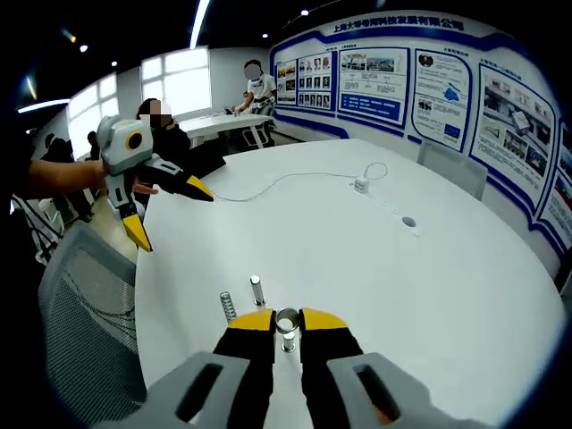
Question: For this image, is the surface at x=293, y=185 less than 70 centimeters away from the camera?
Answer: yes

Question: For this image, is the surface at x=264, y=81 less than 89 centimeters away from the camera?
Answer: no

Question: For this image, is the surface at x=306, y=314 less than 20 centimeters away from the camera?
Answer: yes

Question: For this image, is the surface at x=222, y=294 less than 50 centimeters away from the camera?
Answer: yes

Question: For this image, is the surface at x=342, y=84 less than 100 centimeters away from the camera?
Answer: no

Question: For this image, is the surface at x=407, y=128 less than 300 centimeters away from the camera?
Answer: yes

